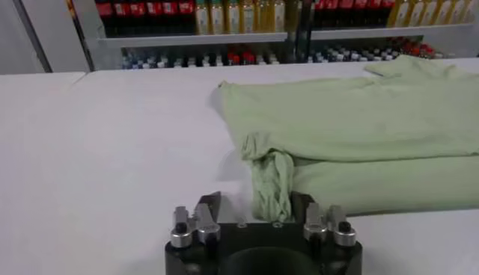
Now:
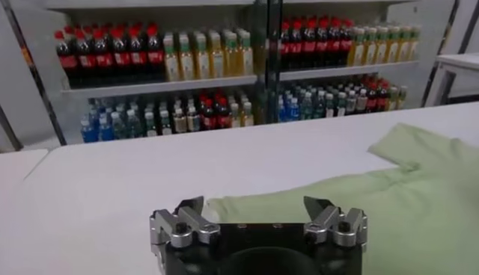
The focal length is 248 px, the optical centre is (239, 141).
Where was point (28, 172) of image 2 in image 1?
[69, 87]
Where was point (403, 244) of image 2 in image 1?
[410, 158]
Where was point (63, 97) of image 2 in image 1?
[100, 45]
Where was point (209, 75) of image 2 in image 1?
[238, 30]
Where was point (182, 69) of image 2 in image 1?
[212, 21]
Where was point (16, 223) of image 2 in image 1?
[60, 119]
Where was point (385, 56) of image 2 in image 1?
[434, 16]
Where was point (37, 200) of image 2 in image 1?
[76, 106]
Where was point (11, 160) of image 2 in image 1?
[56, 79]
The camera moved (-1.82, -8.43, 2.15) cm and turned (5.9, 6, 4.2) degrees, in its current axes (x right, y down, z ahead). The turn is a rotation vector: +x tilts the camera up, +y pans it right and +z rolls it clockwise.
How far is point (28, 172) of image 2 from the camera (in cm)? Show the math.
Same point in image 1: (69, 87)
Lens distortion: small
With the camera's turn undone = (69, 87) rotated by (-5.9, -6, -4.2) degrees = (28, 124)
Parallax in y = 124 − 172 = -48 px
Pixels from centre = 124 − 141 = -17 px
Depth = (focal length × move down − pixels from centre × move ahead) / parallax = (248 × (-8.43) − (-17) × 2.15) / (-48) = (-2090.64 − (-36.55)) / (-48) = -2054.09 / (-48) = 42.8 cm
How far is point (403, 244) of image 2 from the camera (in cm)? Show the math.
Same point in image 1: (410, 158)
Lens distortion: small
With the camera's turn undone = (410, 158) rotated by (-5.9, -6, -4.2) degrees = (377, 171)
Parallax in y = 171 − 244 = -73 px
Pixels from centre = 171 − 141 = 30 px
Depth = (focal length × move down − pixels from centre × move ahead) / parallax = (248 × (-8.43) − 30 × 2.15) / (-73) = (-2090.64 − 64.5) / (-73) = -2155.14 / (-73) = 29.5 cm
